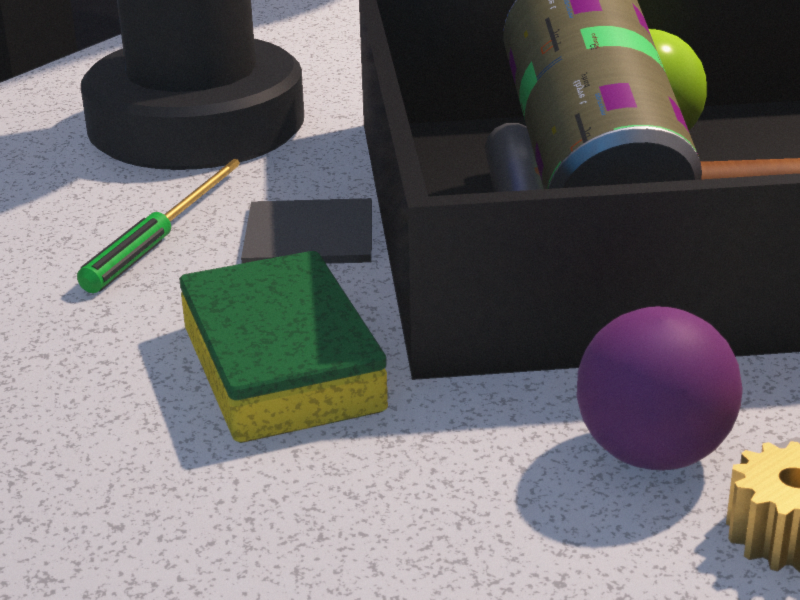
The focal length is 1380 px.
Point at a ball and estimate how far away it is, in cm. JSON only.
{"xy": [659, 388], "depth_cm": 45.4}
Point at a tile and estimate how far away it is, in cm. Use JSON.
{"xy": [310, 230], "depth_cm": 64.7}
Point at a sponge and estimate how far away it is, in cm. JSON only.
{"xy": [282, 346], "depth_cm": 51.7}
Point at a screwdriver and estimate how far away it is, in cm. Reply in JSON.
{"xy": [139, 240], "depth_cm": 62.8}
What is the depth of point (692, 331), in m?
0.46
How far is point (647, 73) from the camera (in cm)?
59.0
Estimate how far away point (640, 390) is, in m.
0.46
